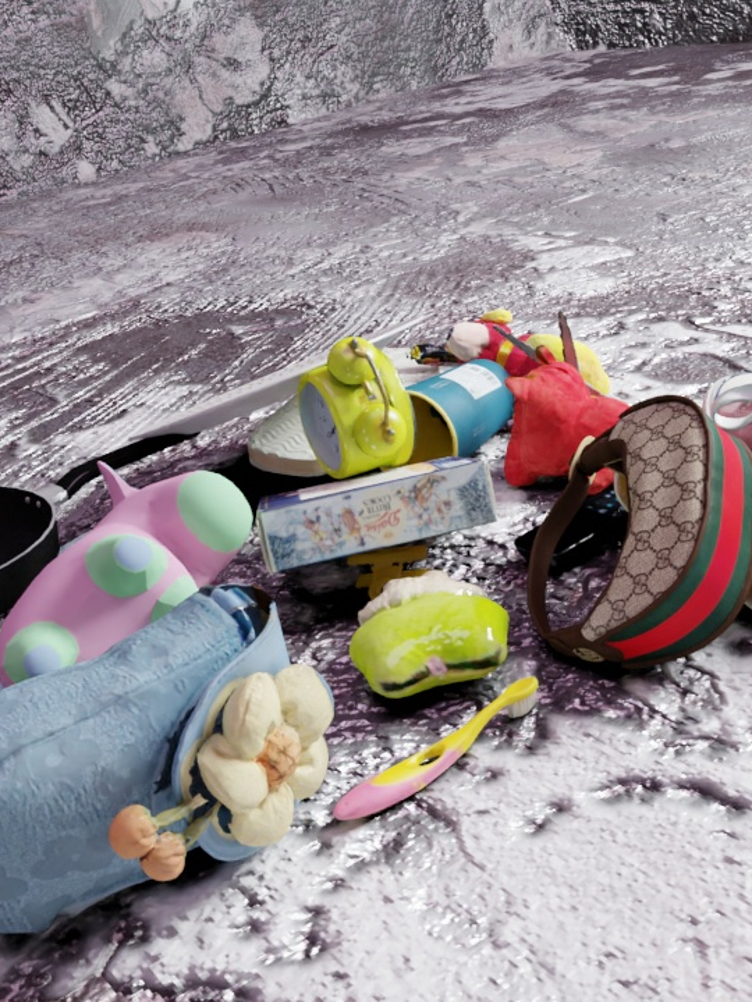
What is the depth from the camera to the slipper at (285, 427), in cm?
105.4
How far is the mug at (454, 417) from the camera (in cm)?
98.9
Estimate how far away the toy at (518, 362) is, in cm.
104.9
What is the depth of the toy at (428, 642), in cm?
73.2
